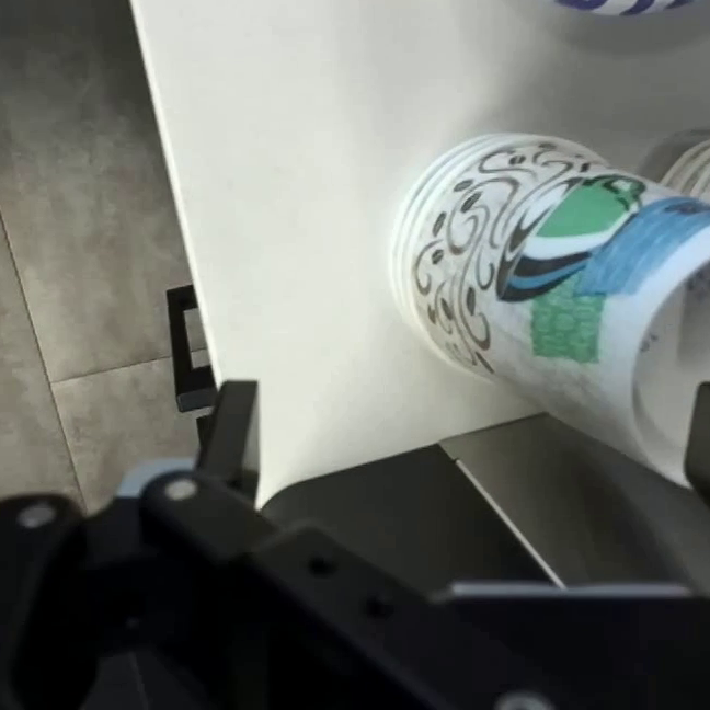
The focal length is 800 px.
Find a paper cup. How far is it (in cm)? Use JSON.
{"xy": [594, 289], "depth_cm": 18.7}
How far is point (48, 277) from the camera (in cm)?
113.0
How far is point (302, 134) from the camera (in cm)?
28.1
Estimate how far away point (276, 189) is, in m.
0.285
